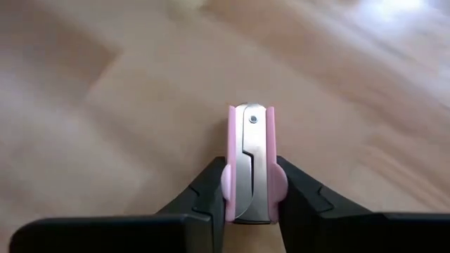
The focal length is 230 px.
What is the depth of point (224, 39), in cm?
12.7
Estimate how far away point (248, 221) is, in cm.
8.6
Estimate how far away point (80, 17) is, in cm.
12.3
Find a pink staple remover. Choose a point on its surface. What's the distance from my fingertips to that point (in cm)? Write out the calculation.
Where the fingertips would meet: pixel (252, 166), depth ≈ 10.9 cm
Pink staple remover: pixel (254, 176), depth ≈ 9.3 cm
Ahead = object depth - fingertip depth = 9.3 - 10.9 = -1.6 cm
Right of the fingertips ≈ -0.1 cm
Down from the fingertips ≈ 0.1 cm
Straight-line distance = sqrt(ahead^2 + right^2 + down^2) = sqrt((-1.6)^2 + (-0.1)^2 + 0.1^2) = 1.6 cm
